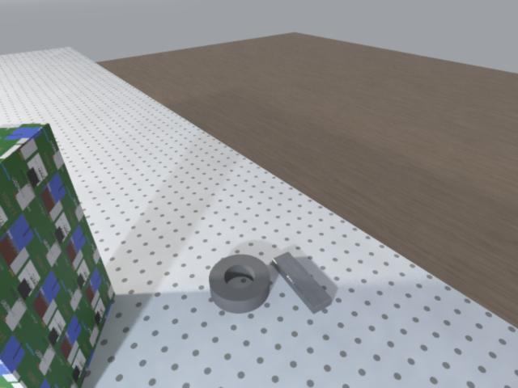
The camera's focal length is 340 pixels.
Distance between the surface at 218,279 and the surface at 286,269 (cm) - 7.5 centimetres
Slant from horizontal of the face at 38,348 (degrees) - 90 deg
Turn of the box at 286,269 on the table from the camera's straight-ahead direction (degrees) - 30 deg
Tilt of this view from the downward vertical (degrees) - 55 deg
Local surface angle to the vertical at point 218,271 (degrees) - 90 deg
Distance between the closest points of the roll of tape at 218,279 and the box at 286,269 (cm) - 1.5 centimetres
